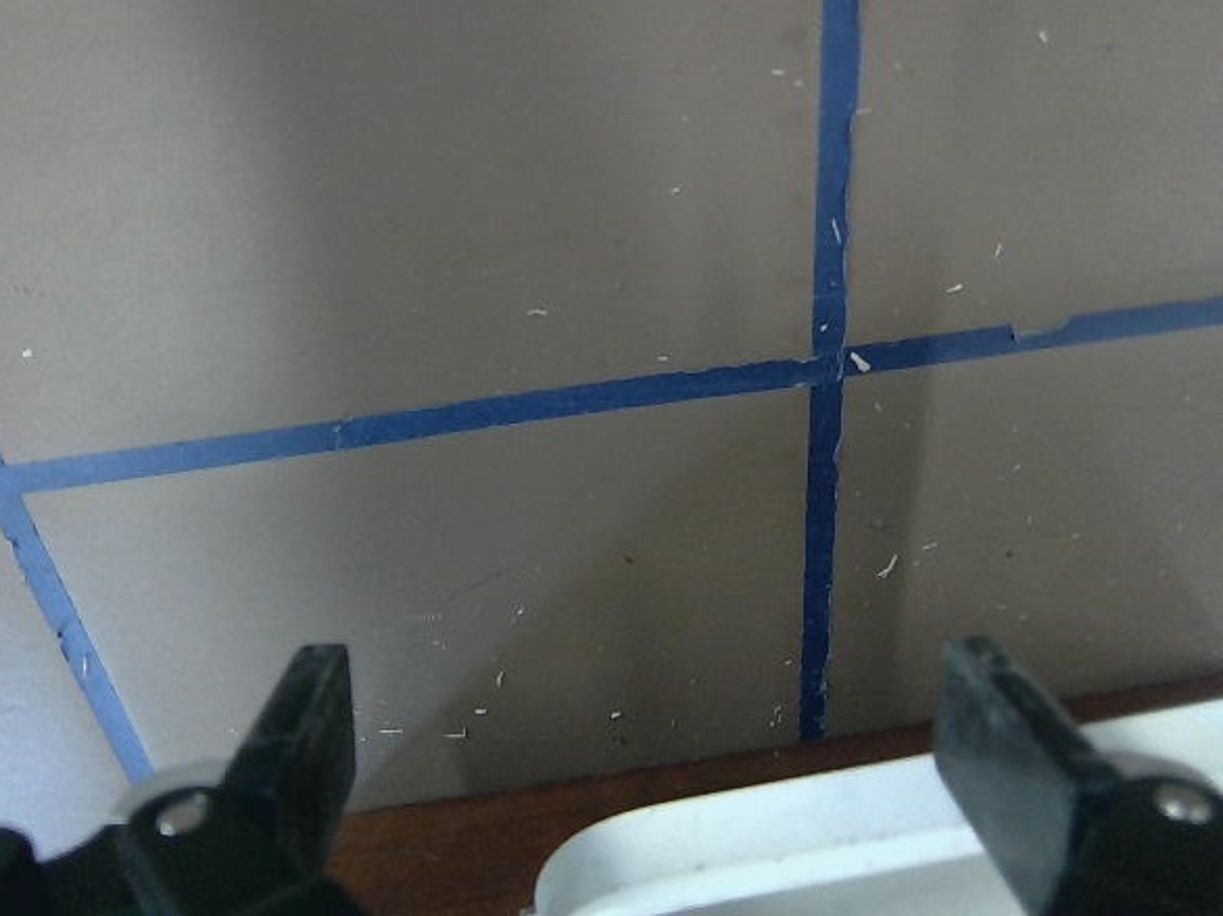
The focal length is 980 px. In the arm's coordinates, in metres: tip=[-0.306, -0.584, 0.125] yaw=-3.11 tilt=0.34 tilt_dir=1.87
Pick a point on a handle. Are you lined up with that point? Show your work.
Handle: at (825, 866)
Going straight down, the gripper lands at: (578, 322)
Gap right in the picture ≈ 0.040 m
Gap up in the picture ≈ -0.072 m
Picture right, in the arm's axes = (cos(yaw), sin(yaw)) = (cos(-3.11), sin(-3.11)) = (-1.000, -0.032)
Picture up, in the arm's axes = (-sin(yaw), cos(yaw)) = (0.032, -1.000)
Move = gap right · picture right + gap up · picture up = 0.040 · (-1.000, -0.032) + (-0.072) · (0.032, -1.000) = (-0.042, 0.071) m
Goal = tip + move = (-0.306, -0.584) + (-0.042, 0.071) = (-0.348, -0.513) m
Distance to move = √((-0.042)² + 0.071²) = 0.082 m
Lined up (within 0.02 m)? 0.082 ≥ 0.02, so no
